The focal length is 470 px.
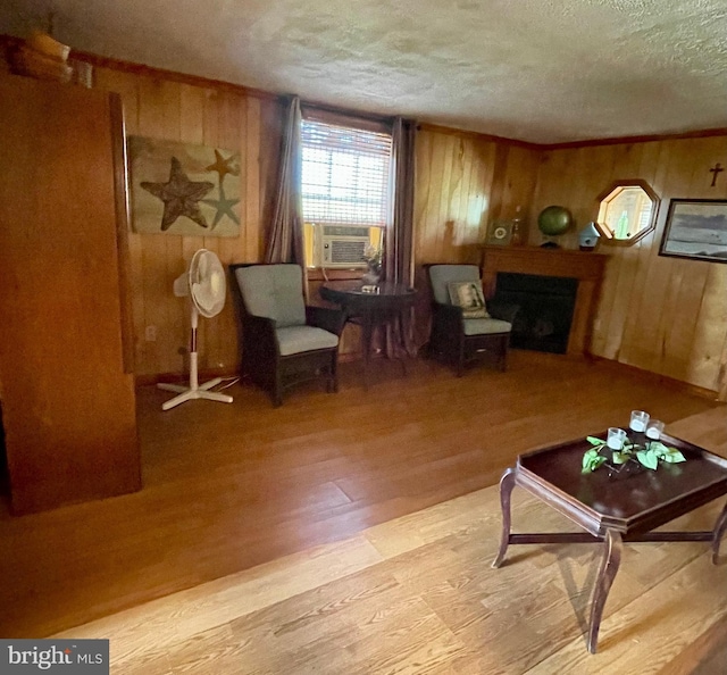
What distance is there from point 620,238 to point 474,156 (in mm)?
1663

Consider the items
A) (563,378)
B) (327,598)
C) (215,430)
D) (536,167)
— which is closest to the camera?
(327,598)

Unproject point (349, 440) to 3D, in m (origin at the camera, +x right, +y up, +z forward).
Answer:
(-0.09, -0.64, 2.93)

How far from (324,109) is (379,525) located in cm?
315

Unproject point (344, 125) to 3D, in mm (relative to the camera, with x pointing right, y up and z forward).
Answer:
(-156, 1758, 3934)

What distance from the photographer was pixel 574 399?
3.84 m

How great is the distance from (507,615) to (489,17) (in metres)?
2.40

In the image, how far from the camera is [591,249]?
4785 millimetres

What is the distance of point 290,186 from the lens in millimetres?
3705

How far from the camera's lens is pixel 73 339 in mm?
2004

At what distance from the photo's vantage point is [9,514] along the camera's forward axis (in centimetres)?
206

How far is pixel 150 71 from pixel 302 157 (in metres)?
1.18

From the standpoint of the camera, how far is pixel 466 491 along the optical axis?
2461mm

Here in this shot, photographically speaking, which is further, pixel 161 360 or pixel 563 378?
pixel 563 378

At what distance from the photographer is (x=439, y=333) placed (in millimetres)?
4469

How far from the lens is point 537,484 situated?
174cm

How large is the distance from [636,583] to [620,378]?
2988mm

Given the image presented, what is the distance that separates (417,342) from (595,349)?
1876 mm

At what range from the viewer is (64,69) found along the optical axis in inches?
73.6

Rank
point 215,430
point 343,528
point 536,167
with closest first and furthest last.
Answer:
point 343,528 → point 215,430 → point 536,167

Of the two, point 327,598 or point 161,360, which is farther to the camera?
point 161,360

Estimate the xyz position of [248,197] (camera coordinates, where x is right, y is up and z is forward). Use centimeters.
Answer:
(-90, 109, 368)
